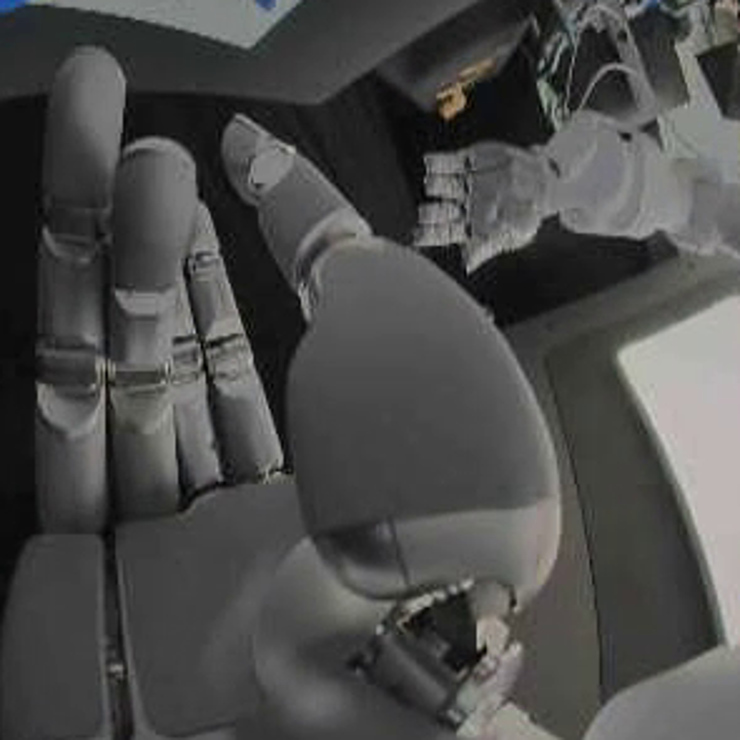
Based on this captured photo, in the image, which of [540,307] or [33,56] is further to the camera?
[540,307]

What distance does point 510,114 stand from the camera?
2.289 meters

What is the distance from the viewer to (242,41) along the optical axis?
27.1cm

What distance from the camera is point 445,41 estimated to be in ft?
3.576

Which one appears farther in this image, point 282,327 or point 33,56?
point 282,327

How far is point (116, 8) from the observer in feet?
0.427

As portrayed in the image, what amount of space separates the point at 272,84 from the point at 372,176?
153.3cm

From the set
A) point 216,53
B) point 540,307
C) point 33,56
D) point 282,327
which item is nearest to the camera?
point 33,56

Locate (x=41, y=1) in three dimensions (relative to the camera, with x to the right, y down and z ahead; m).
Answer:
(-0.191, -0.174, 0.079)

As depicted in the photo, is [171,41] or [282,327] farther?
[282,327]

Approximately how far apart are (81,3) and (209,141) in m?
0.707

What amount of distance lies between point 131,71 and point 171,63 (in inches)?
1.94

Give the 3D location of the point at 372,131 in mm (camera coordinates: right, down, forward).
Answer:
(67, -1306, 2095)

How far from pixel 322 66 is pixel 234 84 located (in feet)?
0.613

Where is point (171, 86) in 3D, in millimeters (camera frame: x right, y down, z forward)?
(-219, -258, 276)

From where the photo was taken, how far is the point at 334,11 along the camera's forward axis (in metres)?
0.325

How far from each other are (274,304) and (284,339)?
8.3 centimetres

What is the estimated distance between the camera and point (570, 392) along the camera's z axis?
2.279 meters

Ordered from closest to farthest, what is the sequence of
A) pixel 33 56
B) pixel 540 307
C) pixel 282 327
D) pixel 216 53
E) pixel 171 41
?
pixel 33 56 < pixel 171 41 < pixel 216 53 < pixel 282 327 < pixel 540 307

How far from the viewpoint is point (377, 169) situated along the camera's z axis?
6.510 ft

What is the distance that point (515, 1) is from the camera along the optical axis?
0.929 meters

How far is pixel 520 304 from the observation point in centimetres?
290.0

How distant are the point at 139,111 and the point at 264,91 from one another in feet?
1.147
